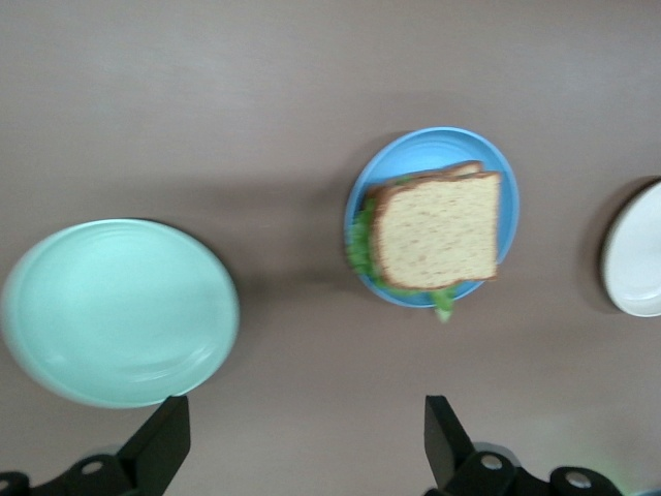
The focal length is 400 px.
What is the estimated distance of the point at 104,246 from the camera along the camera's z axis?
375 millimetres

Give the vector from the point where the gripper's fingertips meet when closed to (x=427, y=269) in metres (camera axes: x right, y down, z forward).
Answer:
(0.101, -0.046, 0.228)

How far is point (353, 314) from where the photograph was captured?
1.545 ft

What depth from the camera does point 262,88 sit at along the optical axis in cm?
37.5

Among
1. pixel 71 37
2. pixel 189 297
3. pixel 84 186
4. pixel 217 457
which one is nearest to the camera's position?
pixel 71 37

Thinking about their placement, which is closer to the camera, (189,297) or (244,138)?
(244,138)

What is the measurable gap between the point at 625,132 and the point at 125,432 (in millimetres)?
689

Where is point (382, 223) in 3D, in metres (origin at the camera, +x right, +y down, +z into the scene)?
(0.045, -0.027, 0.371)

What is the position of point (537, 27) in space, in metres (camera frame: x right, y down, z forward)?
(0.217, -0.239, 0.422)

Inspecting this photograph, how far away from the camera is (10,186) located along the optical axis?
1.145 ft

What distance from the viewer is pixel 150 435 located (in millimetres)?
120

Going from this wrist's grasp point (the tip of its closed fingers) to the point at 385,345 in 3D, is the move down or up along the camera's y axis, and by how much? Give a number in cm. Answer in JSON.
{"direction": "down", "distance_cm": 5.3}

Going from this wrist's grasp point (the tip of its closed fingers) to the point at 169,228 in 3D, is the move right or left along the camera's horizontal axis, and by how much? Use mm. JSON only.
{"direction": "left", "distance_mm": 143}

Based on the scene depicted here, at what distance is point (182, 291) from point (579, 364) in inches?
22.23

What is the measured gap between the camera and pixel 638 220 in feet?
1.731

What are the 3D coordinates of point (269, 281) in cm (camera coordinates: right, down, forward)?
(-7.0, 3.1, 43.4)

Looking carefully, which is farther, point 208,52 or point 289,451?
point 289,451

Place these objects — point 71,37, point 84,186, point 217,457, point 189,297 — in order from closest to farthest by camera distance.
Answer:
point 71,37, point 84,186, point 189,297, point 217,457

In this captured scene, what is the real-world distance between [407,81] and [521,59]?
13.3 cm

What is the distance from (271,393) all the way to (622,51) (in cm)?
56.7

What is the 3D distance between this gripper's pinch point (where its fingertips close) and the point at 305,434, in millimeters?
381

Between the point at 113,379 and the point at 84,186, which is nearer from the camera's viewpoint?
the point at 84,186

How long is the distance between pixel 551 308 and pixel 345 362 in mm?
294

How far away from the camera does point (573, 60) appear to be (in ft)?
1.453

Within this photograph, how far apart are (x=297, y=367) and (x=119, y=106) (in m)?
0.327

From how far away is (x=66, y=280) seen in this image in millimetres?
378

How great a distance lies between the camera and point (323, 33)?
0.374m
